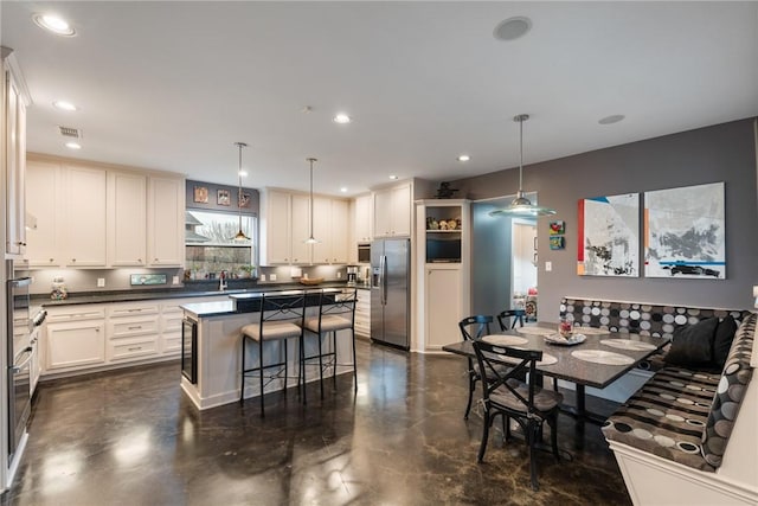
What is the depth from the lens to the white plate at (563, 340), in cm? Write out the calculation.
Edge pixels: (545, 340), (586, 339)
Physical size across the line of sight ≈ 34.6 cm
Size in the image = √((586 - 545)² + (340 - 339)²) = 41 px
Focal length ≈ 360 px
Distance from the camera = focal length × physical size / size in the image = 360 × 34.6 / 41 = 303.8 cm
